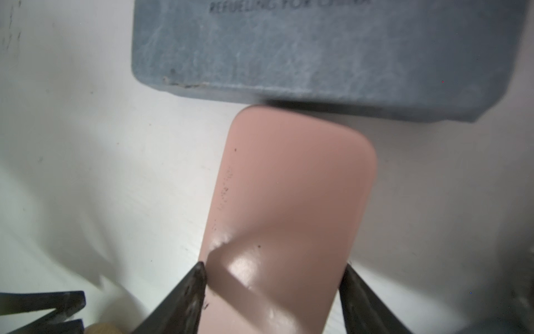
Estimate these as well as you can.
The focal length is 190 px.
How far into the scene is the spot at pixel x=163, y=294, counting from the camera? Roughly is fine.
I'd say 14 centimetres.
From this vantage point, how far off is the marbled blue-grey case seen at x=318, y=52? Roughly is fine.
About 7 centimetres.
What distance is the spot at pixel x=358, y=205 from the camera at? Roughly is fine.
It's 7 centimetres away.
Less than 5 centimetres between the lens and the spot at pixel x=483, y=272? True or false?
False
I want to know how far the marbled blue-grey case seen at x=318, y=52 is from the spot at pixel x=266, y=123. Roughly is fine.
The distance is about 3 centimetres.
